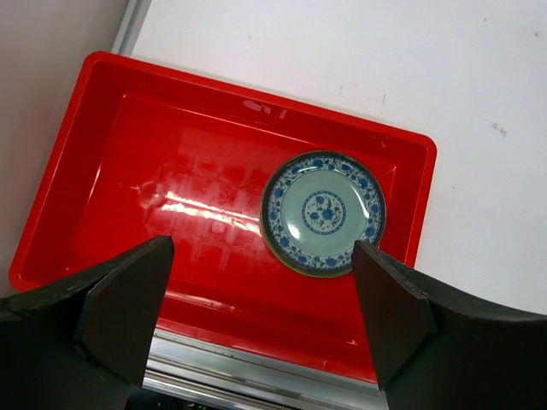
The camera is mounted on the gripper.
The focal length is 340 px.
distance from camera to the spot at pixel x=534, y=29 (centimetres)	50.6
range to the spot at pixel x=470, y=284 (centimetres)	45.6
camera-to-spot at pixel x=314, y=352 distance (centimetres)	38.0
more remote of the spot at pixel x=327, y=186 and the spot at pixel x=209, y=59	spot at pixel x=209, y=59
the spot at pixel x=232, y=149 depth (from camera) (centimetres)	46.2
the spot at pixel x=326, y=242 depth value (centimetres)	40.8
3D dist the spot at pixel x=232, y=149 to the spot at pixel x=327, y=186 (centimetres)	14.3
